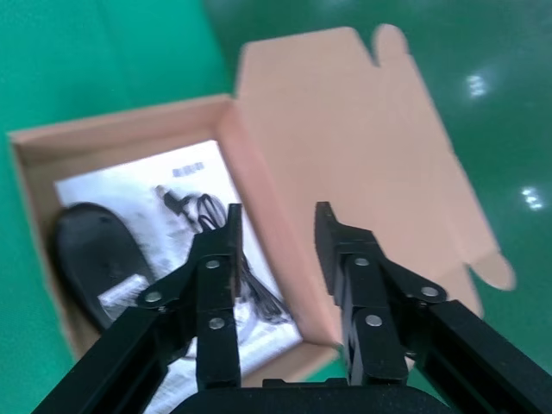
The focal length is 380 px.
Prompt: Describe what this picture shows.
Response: A black two-fingered gripper is above an open box holding a dark mouse, a bundled cord and a printed white sheet, on a green surface.

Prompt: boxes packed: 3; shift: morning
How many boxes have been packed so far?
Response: 3 boxes

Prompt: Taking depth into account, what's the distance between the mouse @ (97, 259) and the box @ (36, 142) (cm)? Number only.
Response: 9.3

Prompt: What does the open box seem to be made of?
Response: Brown cardboard

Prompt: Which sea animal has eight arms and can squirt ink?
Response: An octopus has eight arms and can squirt ink.

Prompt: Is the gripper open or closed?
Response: The gripper is open.

